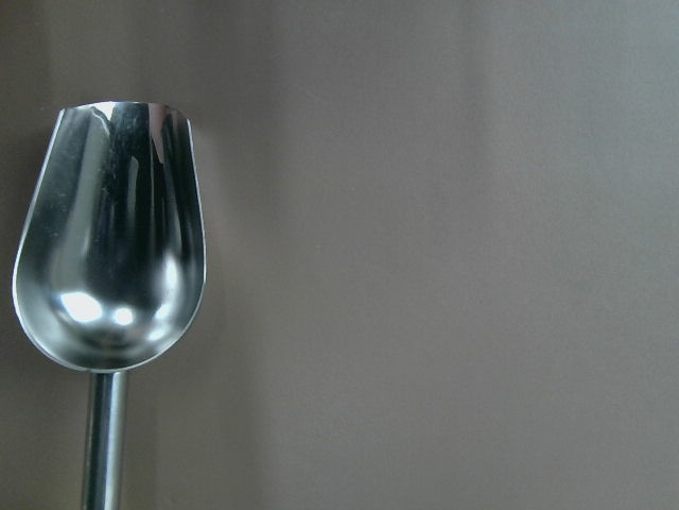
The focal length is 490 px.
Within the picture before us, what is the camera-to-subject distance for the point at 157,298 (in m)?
0.272

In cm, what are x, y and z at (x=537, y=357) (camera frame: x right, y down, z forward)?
(12.3, 6.5, 30.7)

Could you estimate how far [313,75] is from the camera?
11.36 inches

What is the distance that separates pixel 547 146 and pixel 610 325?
0.119 m

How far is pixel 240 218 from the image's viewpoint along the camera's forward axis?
294 mm

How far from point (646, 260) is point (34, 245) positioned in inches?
13.93

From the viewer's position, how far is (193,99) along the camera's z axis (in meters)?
0.287

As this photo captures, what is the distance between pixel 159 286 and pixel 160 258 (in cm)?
1.5

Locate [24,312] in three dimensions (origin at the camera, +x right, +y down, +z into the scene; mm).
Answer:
(-162, 30, 251)

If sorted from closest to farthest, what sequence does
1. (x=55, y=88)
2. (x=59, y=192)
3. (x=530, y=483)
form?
(x=59, y=192) < (x=55, y=88) < (x=530, y=483)

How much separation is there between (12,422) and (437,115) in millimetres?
319

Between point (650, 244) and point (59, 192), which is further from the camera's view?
point (650, 244)

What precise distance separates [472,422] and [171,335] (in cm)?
19.1

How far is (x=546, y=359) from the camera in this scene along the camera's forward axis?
30.8cm

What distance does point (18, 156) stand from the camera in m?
0.286

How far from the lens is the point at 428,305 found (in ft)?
0.993

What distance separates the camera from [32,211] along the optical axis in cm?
25.8

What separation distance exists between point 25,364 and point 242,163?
180 mm

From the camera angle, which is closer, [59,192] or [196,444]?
[59,192]

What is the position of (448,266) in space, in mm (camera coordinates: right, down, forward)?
(66, 8, 301)

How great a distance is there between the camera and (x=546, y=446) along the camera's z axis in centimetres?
31.2

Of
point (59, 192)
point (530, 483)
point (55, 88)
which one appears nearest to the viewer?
point (59, 192)
